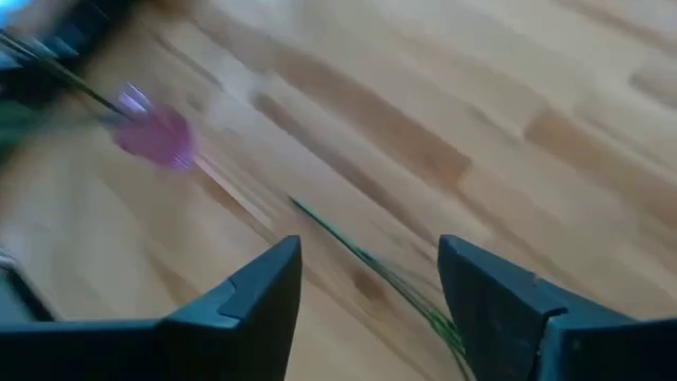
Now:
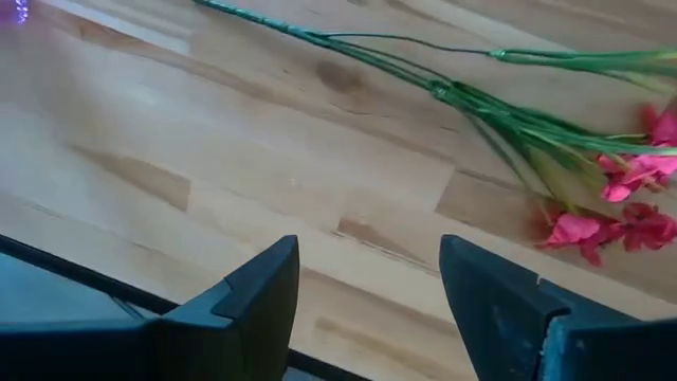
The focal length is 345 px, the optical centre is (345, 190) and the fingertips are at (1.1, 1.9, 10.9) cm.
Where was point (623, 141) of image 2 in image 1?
out of view
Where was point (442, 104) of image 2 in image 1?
[435, 334]
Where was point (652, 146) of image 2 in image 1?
out of view
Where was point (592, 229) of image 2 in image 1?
out of view
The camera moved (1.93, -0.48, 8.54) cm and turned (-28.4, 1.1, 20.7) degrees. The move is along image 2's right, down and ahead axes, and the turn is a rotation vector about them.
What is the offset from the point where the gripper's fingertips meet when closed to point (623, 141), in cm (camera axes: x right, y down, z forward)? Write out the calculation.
Same point in image 1: out of view, so can't triangulate
Depth ~ 21.9 cm
Right of the camera ~ 17.9 cm
Down from the camera ~ -3.2 cm
From the fingertips = (right, down, depth) - fingertips = (17.9, -3.2, 21.9) - (1.1, 1.9, 10.9) = (16.8, -5.1, 11.0) cm
Between the fingers? no
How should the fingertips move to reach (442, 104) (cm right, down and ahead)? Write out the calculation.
Same point in image 1: (435, 334)
Lens distortion: small
Without the rotation = (435, 334) rotated by (28.4, -1.1, -20.7) degrees = (436, 122)
Shift in y = 122 - 104 = 18 px
Pixels from centre = 122 - 190 = -68 px
Depth = (focal length * move down - pixels from centre * move ahead) / shift = (345 * (-0.48) - (-68) * 8.54) / 18 = (-165.6 - (-580.72)) / 18 = 415.12 / 18 = 23.1 cm
Right of the camera = (x - centre x) * depth / focal length = (442 - 345) * 23.1 / 345 = 6.5 cm
Down from the camera = (y - centre y) * depth / focal length = (104 - 190) * 23.1 / 345 = -5.8 cm
From the fingertips = (right, down, depth) - fingertips = (6.5, -5.8, 23.1) - (1.1, 1.9, 10.9) = (5.4, -7.7, 12.2) cm
Between the fingers? no
